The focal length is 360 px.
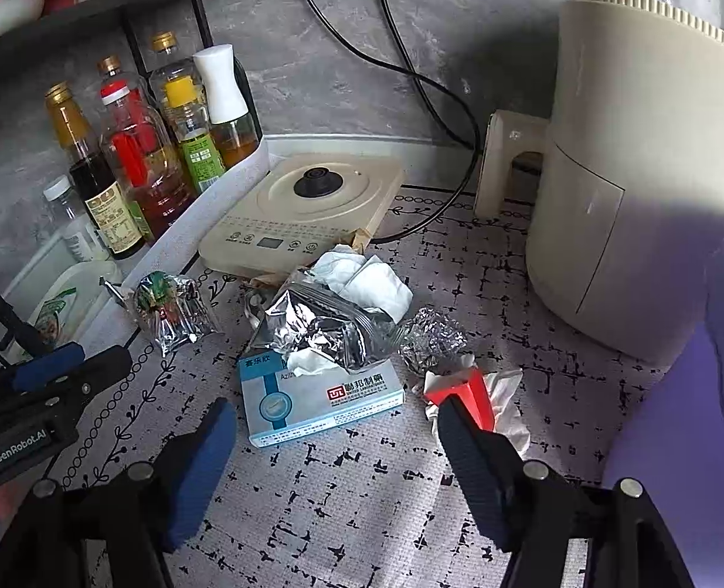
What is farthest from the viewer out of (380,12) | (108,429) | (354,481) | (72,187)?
(72,187)

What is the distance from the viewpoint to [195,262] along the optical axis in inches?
14.73

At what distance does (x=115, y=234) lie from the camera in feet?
1.23

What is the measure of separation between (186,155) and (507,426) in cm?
44.2

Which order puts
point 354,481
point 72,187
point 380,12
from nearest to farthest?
point 354,481 < point 380,12 < point 72,187

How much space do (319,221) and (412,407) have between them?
200 mm

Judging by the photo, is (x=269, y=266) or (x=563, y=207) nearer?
(x=563, y=207)

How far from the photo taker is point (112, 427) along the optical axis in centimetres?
23.3

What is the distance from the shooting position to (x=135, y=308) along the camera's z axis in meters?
0.28

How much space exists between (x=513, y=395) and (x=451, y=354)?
58 mm

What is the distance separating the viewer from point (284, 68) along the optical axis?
1.295ft

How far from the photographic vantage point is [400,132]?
42.0cm

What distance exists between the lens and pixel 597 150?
0.17m

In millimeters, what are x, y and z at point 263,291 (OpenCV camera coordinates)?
(-75, -2, 267)

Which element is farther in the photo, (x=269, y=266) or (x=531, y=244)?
(x=269, y=266)

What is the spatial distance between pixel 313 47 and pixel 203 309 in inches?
13.21

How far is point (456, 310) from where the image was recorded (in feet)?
0.96

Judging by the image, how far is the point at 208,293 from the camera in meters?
0.34

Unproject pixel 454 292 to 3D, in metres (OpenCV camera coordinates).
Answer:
(0.080, -0.001, 0.306)

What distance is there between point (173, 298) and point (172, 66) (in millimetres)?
323

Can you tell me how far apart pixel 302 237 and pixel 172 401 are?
0.19 metres

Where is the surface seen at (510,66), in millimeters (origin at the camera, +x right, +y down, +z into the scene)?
(166, -247, 310)

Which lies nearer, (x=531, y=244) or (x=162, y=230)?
(x=531, y=244)
